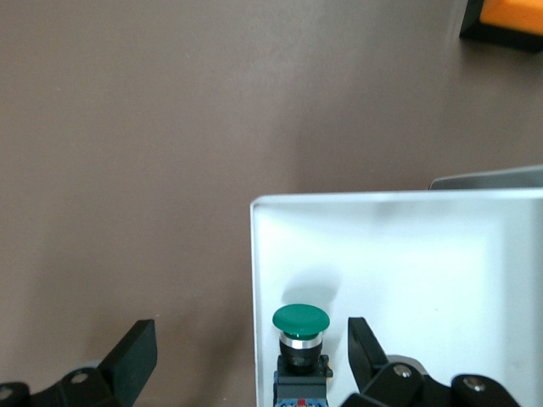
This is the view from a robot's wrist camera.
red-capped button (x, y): Not in frame.
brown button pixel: Not in the image.
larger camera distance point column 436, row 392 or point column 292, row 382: point column 292, row 382
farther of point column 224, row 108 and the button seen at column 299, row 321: point column 224, row 108
